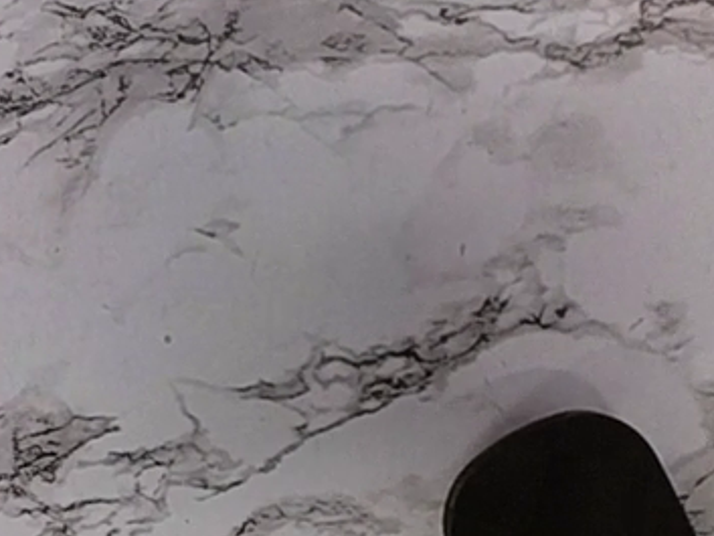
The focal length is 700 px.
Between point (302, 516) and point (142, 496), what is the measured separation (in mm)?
50

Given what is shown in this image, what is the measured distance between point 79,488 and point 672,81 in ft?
0.76

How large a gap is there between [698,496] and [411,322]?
10.3 cm

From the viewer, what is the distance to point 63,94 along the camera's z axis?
0.736 feet

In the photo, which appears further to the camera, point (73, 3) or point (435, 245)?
point (73, 3)

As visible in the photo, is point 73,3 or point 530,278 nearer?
point 530,278

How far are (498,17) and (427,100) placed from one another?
0.128 feet

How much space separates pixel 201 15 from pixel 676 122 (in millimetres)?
162

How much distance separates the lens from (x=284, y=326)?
0.669 feet

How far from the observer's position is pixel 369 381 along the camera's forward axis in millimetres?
199

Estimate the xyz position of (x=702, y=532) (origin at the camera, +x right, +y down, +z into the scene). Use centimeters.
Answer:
(10.5, 7.9, 18.3)

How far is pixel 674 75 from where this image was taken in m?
0.21

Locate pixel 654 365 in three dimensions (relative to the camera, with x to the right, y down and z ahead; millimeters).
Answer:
(89, 28, 194)

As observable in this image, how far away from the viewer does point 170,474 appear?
0.649 ft

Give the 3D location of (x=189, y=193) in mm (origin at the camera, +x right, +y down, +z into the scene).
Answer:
(-52, -24, 214)

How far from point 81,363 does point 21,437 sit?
0.03 meters

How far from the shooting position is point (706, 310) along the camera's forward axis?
0.641ft

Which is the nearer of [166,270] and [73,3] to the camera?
[166,270]

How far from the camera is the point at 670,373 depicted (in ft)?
0.63

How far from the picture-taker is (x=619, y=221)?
20.2cm

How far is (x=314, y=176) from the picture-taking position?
8.33 inches
